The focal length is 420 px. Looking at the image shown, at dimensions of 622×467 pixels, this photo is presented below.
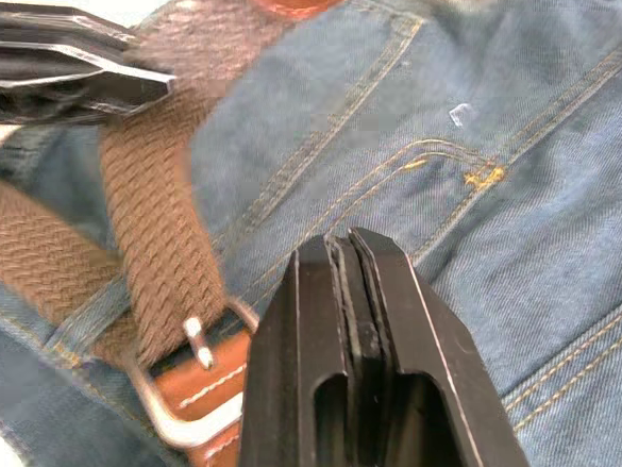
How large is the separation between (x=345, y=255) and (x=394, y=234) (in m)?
0.086

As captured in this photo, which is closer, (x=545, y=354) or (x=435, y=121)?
(x=545, y=354)

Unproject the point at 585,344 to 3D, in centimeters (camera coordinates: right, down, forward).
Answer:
(9.2, 3.7, 14.0)

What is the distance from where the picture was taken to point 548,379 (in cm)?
13.5

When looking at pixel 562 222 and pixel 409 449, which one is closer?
pixel 409 449

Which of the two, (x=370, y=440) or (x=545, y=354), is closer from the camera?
(x=370, y=440)

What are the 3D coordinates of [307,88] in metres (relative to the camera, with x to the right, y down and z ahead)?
(-0.001, -0.073, 0.211)

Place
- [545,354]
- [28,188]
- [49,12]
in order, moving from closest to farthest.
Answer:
1. [49,12]
2. [545,354]
3. [28,188]

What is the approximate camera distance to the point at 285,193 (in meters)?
0.182

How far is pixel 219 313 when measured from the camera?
0.127 m

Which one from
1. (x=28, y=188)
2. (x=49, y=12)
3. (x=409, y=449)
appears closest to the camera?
(x=409, y=449)

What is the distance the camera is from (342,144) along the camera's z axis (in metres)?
0.191

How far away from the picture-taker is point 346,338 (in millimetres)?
64

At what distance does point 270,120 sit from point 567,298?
0.481ft

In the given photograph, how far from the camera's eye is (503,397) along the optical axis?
13.4 cm

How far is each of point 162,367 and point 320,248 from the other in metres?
0.069

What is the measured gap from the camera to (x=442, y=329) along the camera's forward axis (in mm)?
65

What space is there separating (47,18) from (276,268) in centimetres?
10.5

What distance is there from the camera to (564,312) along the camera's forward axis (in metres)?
0.144

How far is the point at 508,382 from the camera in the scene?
0.445 feet

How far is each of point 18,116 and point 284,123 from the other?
0.111 metres

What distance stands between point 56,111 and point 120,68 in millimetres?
25

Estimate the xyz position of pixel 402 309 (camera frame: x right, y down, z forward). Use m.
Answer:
(0.015, 0.012, 0.066)
